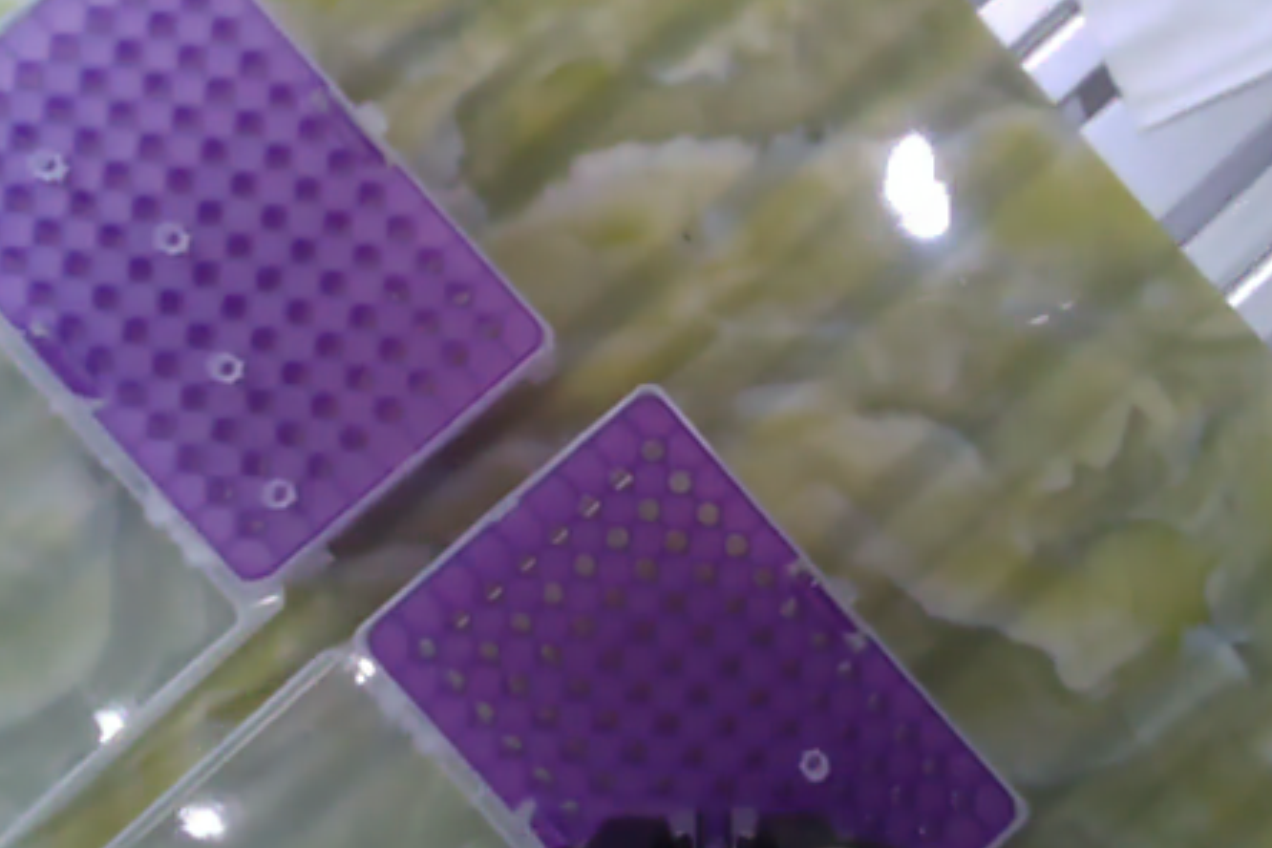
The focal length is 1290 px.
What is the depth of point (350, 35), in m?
0.312
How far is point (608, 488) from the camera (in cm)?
26.6
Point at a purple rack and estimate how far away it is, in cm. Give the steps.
Position in the image: (227, 273)
Opposite edges: (8, 27), (398, 478)
Size in pixels = sqrt((398 - 8)^2 + (478 - 27)^2) = 596 px
Actual size: about 12.0 cm
Distance = focal length * actual size / size in pixels = 1290 * 12.0 / 596 = 26.0 cm
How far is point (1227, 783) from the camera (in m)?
0.322
